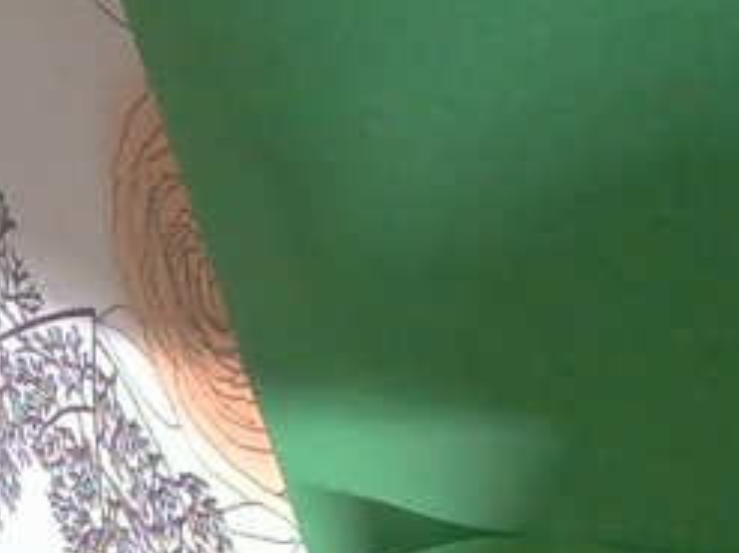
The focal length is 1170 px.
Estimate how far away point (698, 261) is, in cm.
6.4
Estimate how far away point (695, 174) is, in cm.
6.2
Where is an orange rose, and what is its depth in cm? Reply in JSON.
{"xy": [175, 297], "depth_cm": 11.1}
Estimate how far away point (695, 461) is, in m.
0.069
